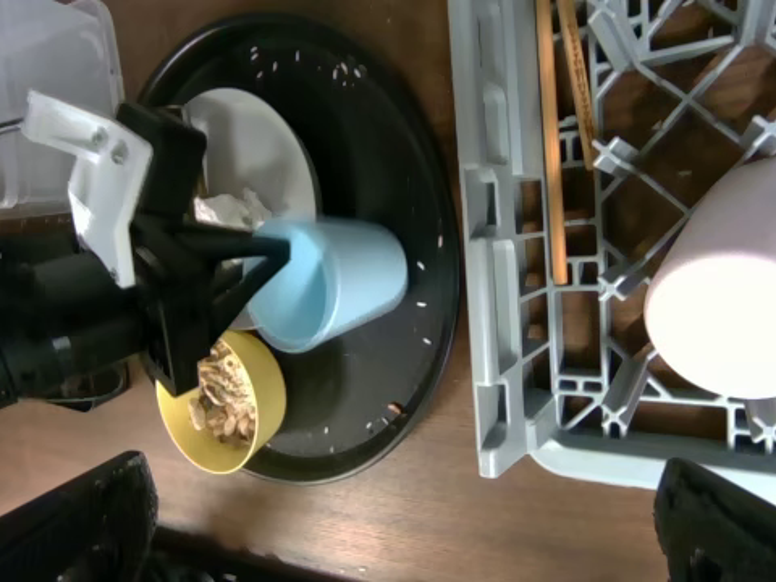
<question>Is the gripper currently to the right of the yellow bowl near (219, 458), so that it must move left? Reply YES or NO.</question>
<answer>YES</answer>
<question>How much more forward travel do the fingers need to be level with the yellow bowl, in centimeters? Leave out the unit.</question>
<answer>26.4</answer>
